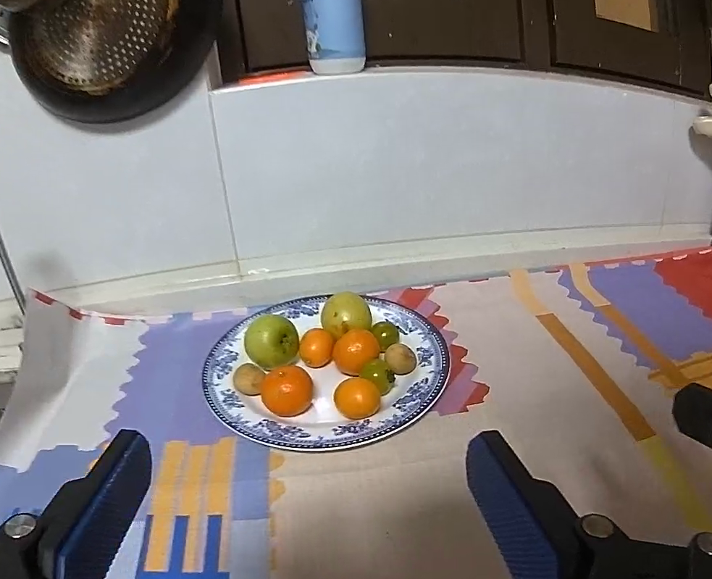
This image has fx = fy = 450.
The range from the camera to the spot at pixel (317, 171) is 45 cm.
From the viewpoint of this photo, the spot at pixel (405, 413) is 32 cm away.
Between the spot at pixel (394, 287) and the spot at pixel (460, 483), the nearer to the camera turns out to be the spot at pixel (460, 483).
